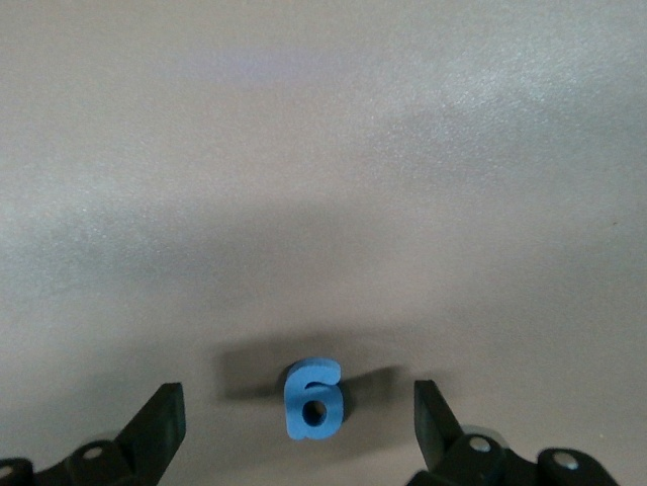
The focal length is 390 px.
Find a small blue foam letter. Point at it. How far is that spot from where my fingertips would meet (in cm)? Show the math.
Where the fingertips would meet: pixel (299, 387), depth ≈ 16.4 cm
Small blue foam letter: pixel (313, 397), depth ≈ 15.9 cm
Ahead = object depth - fingertip depth = 15.9 - 16.4 = -0.5 cm
Right of the fingertips ≈ 0.6 cm
Down from the fingertips ≈ 0.2 cm
Straight-line distance = √(ahead² + right² + down²) = √((-0.5)² + 0.6² + 0.2²) = 0.8 cm
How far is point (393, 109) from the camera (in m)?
0.15
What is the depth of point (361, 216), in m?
0.15
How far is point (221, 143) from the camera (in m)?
0.15
